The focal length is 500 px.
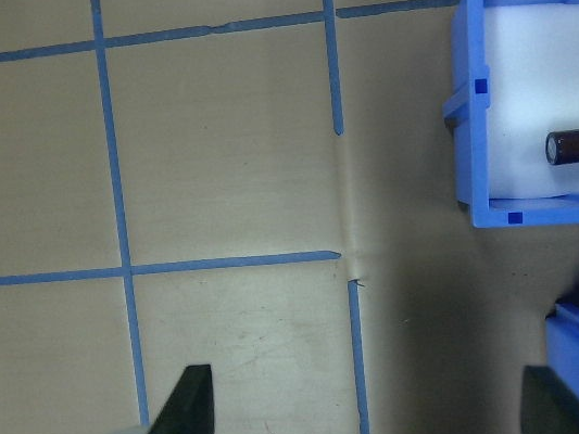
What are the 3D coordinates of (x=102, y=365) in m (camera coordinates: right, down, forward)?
(-0.205, 0.163, 0.564)

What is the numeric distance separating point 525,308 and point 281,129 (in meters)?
0.30

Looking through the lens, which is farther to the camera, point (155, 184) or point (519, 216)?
point (155, 184)

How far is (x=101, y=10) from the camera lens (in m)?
0.53

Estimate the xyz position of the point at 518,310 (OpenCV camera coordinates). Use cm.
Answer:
(22.8, 9.3, 48.8)

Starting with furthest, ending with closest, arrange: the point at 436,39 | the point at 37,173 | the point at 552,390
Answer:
1. the point at 37,173
2. the point at 436,39
3. the point at 552,390

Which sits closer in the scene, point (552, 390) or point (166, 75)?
point (552, 390)

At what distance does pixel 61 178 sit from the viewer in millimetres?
552

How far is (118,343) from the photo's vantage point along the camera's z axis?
558mm

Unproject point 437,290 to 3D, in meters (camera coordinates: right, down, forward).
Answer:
(0.149, 0.074, 0.499)

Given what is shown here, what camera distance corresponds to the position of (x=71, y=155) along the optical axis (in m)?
0.55

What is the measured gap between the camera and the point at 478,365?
499mm

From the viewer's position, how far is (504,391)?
49.7 centimetres

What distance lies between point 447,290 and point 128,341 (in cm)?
34.3

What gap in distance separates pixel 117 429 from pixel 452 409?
1.192 feet

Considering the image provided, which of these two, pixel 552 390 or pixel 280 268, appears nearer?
pixel 552 390

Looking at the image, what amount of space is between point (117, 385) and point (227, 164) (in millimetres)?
273

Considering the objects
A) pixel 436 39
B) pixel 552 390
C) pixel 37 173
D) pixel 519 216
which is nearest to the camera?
pixel 552 390

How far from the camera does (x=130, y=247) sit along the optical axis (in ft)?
1.79

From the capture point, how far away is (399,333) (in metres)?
0.51

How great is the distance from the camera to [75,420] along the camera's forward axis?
0.57 meters

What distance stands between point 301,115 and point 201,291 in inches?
8.35

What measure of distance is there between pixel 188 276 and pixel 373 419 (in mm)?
245
